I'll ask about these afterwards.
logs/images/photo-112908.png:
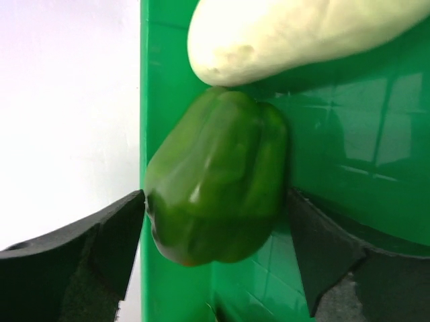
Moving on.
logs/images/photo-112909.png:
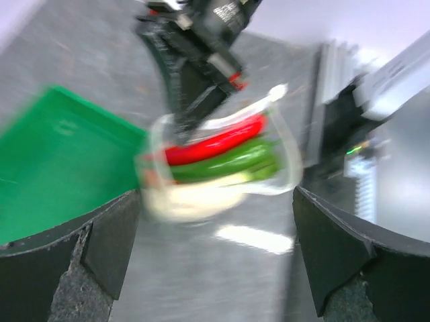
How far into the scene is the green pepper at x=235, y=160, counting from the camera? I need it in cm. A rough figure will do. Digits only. 30
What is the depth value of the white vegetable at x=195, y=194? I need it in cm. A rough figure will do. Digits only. 30
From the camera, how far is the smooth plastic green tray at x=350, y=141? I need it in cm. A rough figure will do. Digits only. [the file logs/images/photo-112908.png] 12
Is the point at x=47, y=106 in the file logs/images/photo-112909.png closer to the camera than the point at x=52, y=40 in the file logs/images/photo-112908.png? No
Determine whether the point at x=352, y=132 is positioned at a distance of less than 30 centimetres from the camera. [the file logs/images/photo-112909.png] No
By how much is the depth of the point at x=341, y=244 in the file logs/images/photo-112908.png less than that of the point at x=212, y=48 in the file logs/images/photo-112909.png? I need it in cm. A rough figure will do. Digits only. 14
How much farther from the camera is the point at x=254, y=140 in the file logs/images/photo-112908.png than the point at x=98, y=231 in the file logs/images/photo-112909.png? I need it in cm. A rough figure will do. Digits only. 3
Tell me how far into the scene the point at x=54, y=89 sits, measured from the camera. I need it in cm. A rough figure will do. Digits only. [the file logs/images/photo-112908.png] 26
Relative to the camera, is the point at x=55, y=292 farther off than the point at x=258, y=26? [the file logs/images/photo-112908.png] No
